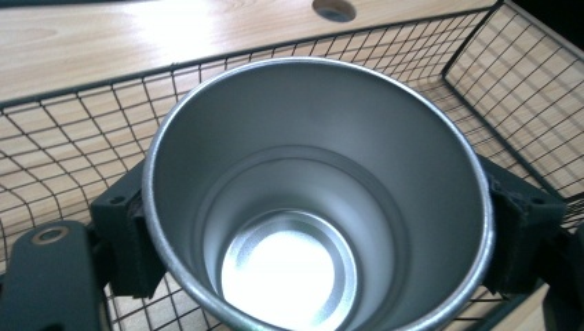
For this image, is the spot at x=566, y=268 less than 10 cm away from the camera?
=> yes
From this vantage point, how far off is the spot at x=559, y=156?
=> 25.5 cm
i need the depth for the spot at x=128, y=237
=> 6.8 cm
